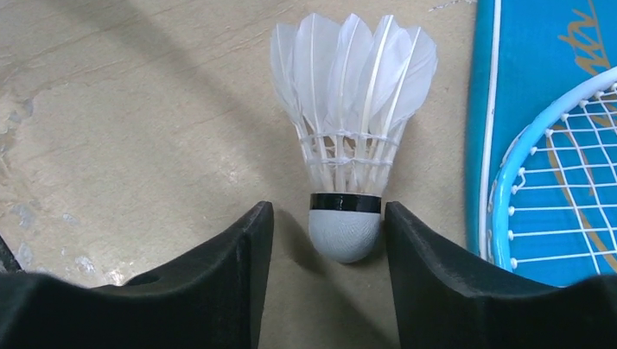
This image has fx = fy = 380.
The surface at [562, 162] is how far from the surface at [386, 67]? Report lengths in millimetres. No need to be exact. Leave out the unit.
78
camera to the surface at [368, 104] distance pls
Report lengths in millimetres. No need to be exact. Leave out the unit.
122
From this vantage point, how far off is the surface at [489, 202]? Report lengths in millimetres. No need to be exact. Leave out the unit.
131
Please report the distance between the lens and the surface at [287, 149]. Report lengths in millimetres. No need to be exact. Leave out the unit.
167
How far does the surface at [562, 162] lie from the point of view of this shot? Report lengths in millimetres. No need to be exact. Leave out the unit.
135
Could you figure out which of the surface at [386, 67] and the surface at [539, 29] is farther away?
surface at [539, 29]
